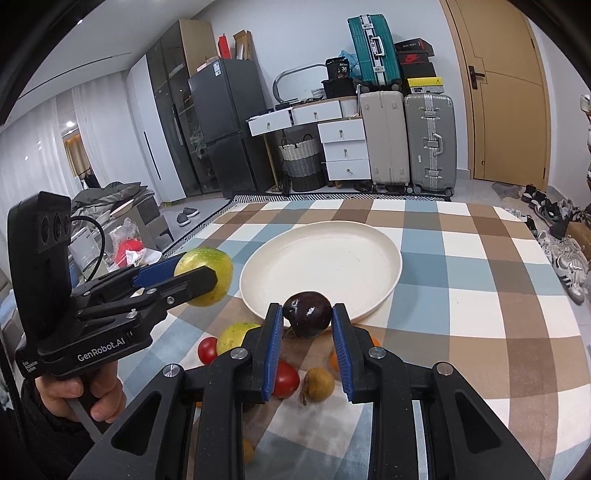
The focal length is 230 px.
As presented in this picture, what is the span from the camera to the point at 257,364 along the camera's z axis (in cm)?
7.1

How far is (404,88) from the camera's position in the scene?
1.160m

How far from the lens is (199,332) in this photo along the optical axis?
244mm

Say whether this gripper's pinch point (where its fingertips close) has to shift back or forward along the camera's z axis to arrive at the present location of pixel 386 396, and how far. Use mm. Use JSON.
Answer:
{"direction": "back", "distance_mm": 76}

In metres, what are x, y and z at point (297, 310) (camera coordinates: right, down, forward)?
(-0.005, 0.028, 0.115)

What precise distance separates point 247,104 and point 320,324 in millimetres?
2240

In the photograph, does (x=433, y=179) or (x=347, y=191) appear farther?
(x=347, y=191)

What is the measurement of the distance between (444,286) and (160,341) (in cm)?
36.0

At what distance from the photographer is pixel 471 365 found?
142mm

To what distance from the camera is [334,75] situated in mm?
1239

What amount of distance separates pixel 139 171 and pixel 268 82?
235.5 centimetres

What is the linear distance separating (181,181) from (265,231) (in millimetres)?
2916

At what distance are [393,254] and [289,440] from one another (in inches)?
8.86

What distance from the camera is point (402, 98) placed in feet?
3.762

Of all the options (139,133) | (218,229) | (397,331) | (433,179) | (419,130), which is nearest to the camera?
(397,331)

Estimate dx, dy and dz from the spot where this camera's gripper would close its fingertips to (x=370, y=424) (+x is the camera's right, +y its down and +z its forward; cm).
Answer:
(4.8, 9.1, 0.3)

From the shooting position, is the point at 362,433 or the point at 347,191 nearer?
the point at 362,433

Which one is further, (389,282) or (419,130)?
(419,130)

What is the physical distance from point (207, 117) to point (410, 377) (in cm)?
241.8

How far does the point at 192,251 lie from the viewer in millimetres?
164

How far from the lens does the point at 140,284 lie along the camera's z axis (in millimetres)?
157

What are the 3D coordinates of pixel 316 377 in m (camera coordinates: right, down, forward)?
(0.008, 0.092, 0.154)

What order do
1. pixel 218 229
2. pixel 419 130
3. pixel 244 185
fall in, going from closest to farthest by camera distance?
pixel 218 229 < pixel 419 130 < pixel 244 185

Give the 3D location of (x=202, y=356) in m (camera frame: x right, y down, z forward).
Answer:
(-0.101, 0.098, 0.190)

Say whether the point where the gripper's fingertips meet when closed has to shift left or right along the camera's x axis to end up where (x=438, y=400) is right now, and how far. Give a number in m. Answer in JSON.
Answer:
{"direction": "right", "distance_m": 0.039}

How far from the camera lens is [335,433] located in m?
0.131

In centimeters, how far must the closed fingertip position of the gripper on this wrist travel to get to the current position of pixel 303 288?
14.3
